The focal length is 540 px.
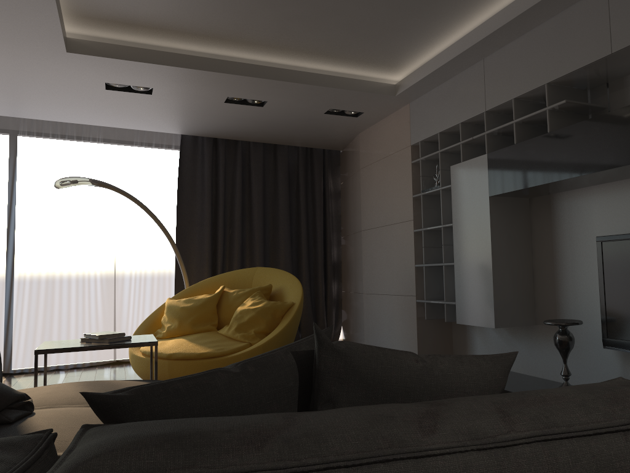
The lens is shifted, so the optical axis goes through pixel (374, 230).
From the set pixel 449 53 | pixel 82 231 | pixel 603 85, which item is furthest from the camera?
pixel 82 231

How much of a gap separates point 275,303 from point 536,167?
88.7 inches

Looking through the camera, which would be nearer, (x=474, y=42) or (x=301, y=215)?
(x=474, y=42)

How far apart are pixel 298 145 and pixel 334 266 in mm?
1608

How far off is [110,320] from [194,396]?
18.4ft

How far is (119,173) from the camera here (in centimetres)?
607

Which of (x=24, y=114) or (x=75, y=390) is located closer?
(x=75, y=390)

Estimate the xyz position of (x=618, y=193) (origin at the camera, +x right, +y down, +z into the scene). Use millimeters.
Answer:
(1538, -240, 3418)

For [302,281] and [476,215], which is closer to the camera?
[476,215]

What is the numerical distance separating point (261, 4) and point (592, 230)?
8.66ft

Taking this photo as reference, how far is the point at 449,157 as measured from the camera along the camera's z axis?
183 inches

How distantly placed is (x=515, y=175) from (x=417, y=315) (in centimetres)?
176

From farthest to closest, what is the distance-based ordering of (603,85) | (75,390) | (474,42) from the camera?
1. (474,42)
2. (603,85)
3. (75,390)

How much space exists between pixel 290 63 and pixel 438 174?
61.7 inches

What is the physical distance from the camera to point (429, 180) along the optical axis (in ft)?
16.1

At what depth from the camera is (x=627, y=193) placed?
11.0ft

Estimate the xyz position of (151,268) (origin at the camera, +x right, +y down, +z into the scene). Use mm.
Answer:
(-2537, 421, 6143)

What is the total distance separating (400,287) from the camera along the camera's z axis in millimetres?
5212

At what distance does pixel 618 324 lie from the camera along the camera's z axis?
3.25 meters

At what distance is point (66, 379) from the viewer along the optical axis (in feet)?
16.7

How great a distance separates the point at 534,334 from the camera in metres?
4.08

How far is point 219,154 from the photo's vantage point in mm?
6288

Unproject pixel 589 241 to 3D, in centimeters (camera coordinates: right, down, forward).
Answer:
(144, 7, 362)
